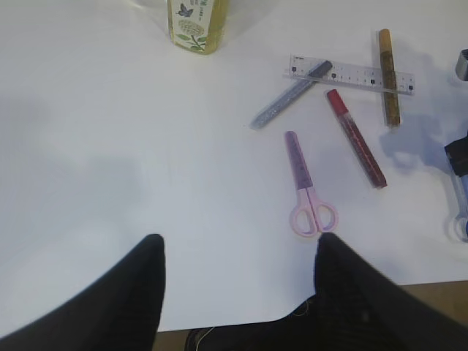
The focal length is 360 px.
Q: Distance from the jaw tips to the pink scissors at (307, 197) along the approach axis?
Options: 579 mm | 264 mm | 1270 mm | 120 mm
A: 264 mm
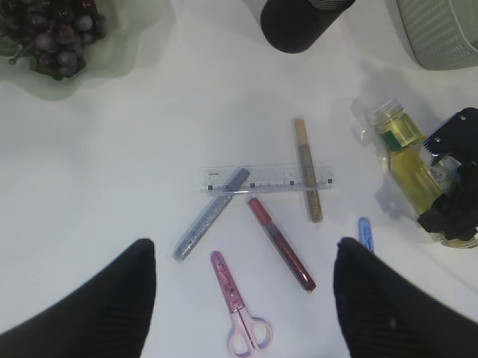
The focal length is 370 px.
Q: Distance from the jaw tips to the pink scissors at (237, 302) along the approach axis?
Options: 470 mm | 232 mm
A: 232 mm
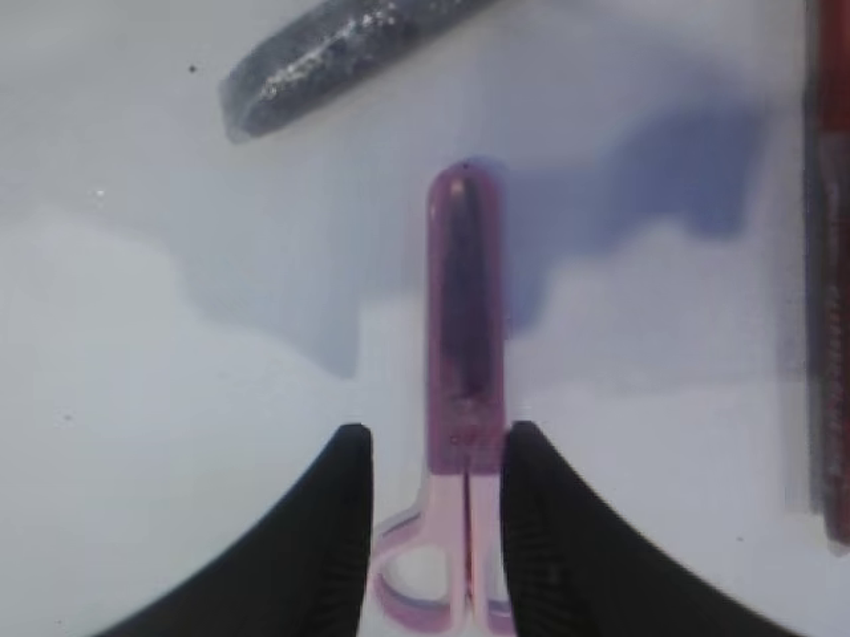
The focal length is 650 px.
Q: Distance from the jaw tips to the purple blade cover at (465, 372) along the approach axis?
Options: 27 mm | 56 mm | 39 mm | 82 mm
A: 27 mm
